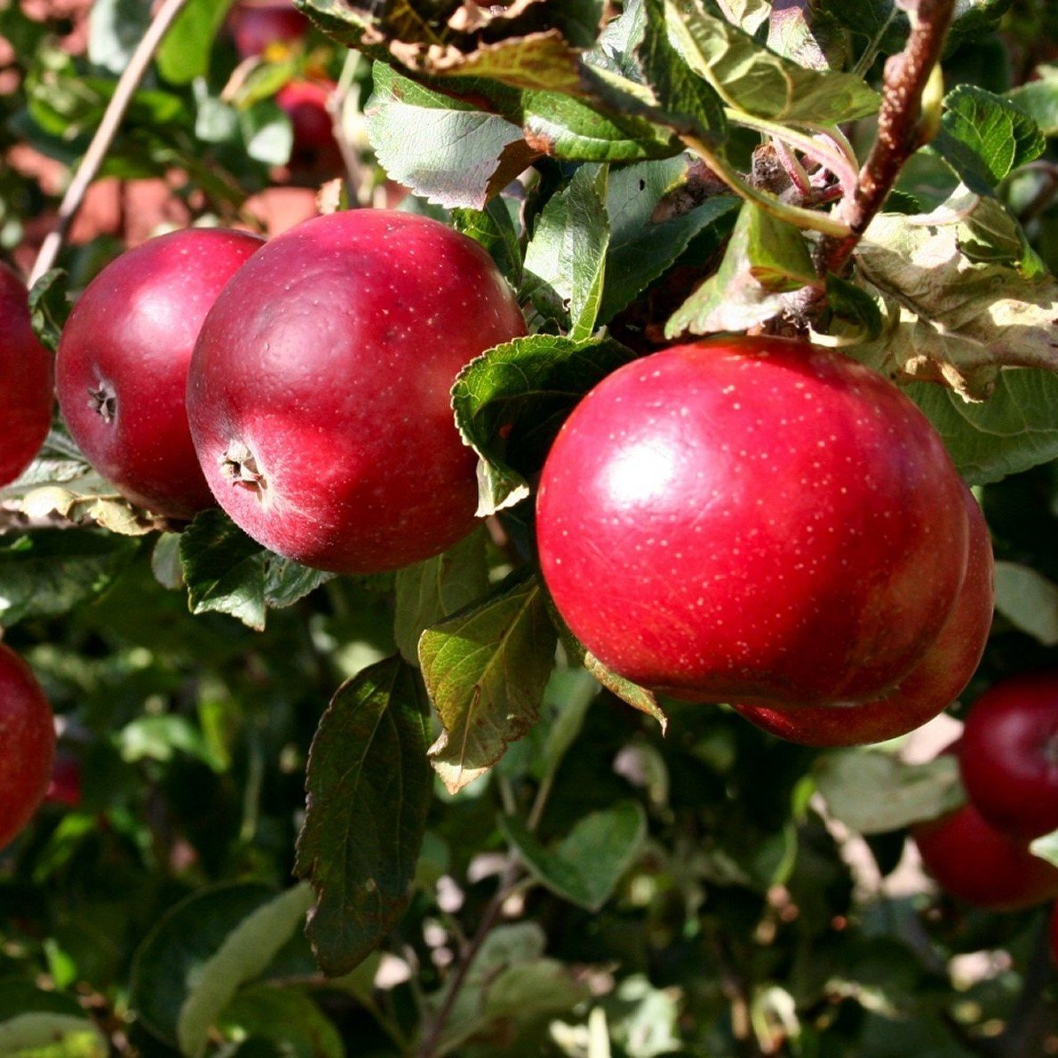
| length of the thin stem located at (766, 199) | 31 millimeters |
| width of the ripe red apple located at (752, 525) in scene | 68 millimeters |
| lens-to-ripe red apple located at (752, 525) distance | 316 millimeters |
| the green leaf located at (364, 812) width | 24 millimeters |
